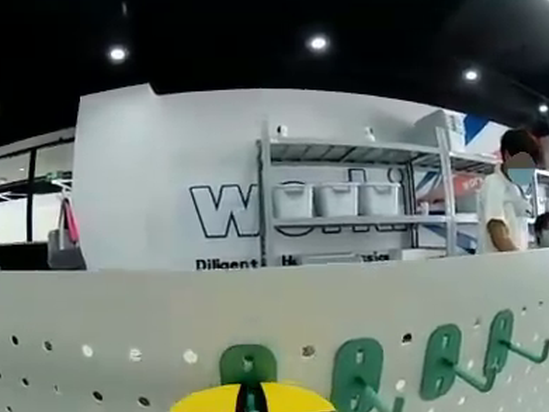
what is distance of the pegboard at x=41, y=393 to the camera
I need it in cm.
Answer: ~12 cm
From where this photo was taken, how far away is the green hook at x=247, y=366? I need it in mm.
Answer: ~121 mm
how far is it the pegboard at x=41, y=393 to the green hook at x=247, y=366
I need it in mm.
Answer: ~120 mm
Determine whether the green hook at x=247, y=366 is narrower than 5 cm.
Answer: yep
